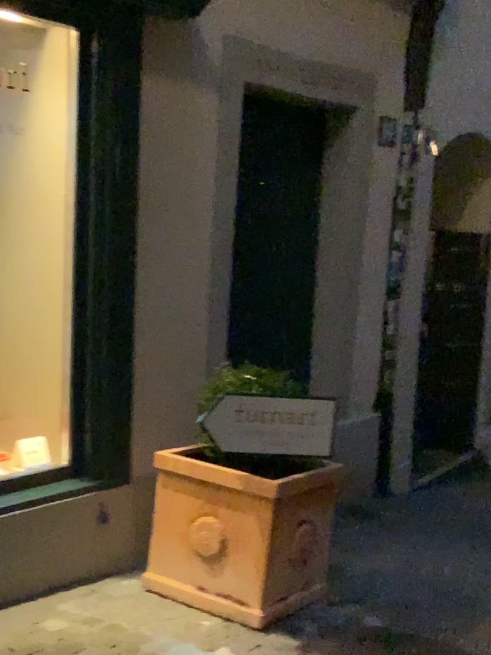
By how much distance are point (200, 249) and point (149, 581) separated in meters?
1.48

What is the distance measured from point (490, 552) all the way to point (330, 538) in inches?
30.8

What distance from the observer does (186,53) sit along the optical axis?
13.9ft

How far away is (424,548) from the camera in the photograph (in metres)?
4.92

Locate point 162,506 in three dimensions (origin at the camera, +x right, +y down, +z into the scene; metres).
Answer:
(-0.32, 0.70, 3.86)

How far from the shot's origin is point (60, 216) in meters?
3.92

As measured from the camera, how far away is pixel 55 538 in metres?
3.78

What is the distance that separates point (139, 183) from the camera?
162 inches

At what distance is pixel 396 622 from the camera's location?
151 inches

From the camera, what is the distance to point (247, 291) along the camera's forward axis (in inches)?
197

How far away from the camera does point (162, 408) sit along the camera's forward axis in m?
4.37

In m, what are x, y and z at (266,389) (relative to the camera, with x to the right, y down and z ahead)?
(0.08, 0.24, 3.77)

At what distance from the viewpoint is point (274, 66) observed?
187 inches

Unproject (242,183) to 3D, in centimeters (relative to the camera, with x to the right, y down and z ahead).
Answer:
(-2, -69, 481)
